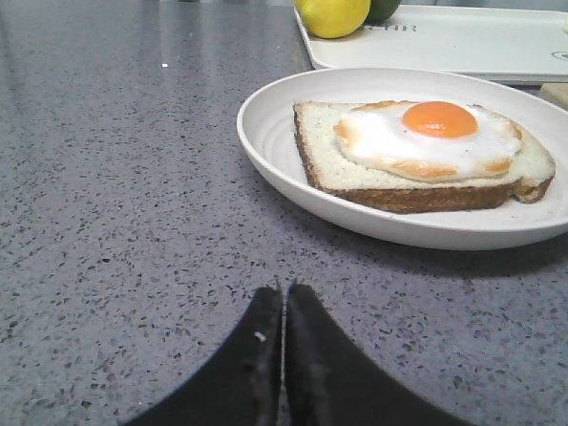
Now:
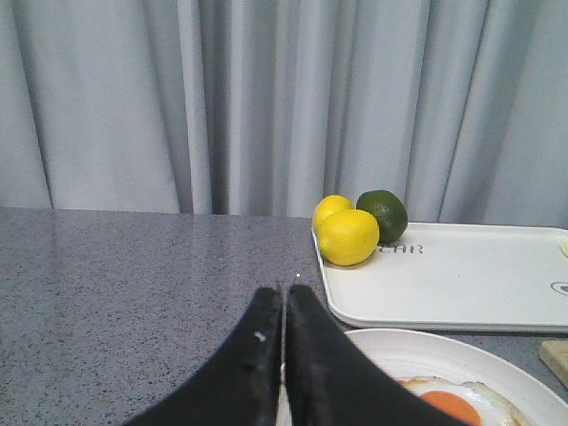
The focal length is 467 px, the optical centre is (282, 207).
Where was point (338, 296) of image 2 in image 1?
[322, 57]
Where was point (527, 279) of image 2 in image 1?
[527, 49]
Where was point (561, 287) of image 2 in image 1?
[563, 55]
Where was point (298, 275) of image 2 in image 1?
[278, 47]
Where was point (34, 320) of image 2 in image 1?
out of view
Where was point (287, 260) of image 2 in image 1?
[267, 35]
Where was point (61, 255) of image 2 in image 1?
[8, 29]
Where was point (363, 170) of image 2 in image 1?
out of view
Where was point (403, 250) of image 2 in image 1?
[395, 29]
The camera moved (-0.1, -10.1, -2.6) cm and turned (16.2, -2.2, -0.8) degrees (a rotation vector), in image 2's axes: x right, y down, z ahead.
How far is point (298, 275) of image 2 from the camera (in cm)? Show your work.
Same point in image 1: (278, 47)
Lens distortion: small
Without the rotation = (278, 47) rotated by (-16.2, 2.2, 0.8) degrees = (297, 185)
Parallax in y = 185 - 275 = -90 px
Pixels from centre = 185 - 207 = -22 px
Depth = (focal length * move down - pixels from centre * move ahead) / parallax = (467 * (-10.1) - (-22) * (-2.6)) / (-90) = (-4716.7 - 57.2) / (-90) = -4773.9 / (-90) = 53.0 cm
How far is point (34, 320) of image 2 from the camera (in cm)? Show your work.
Same point in image 1: out of view, so can't triangulate
Estimated depth: about 42.9 cm
